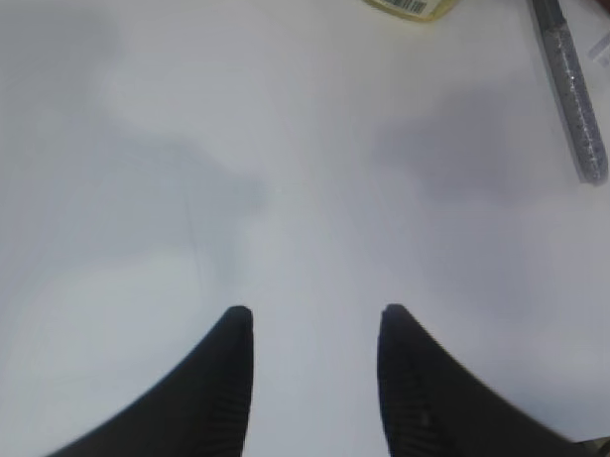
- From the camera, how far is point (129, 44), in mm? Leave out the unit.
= 276
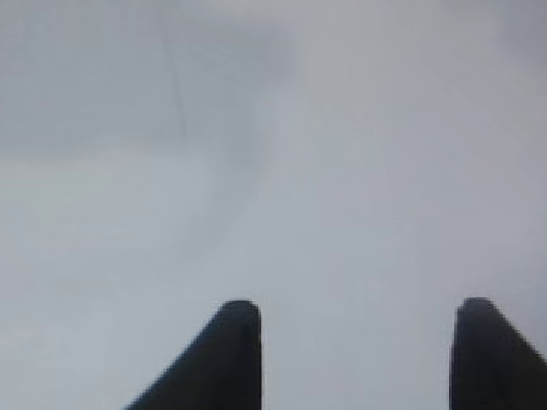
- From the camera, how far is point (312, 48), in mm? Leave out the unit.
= 261
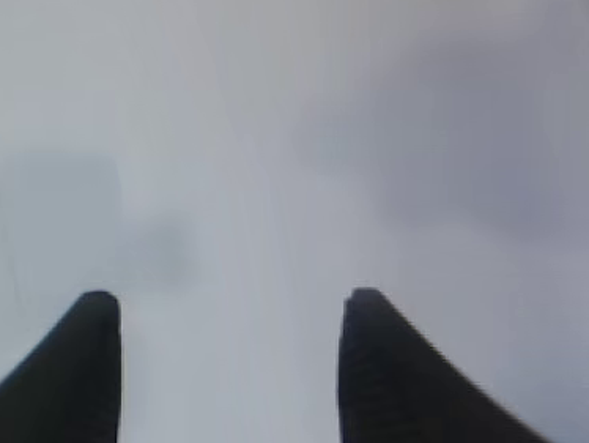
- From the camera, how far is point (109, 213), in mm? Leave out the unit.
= 265
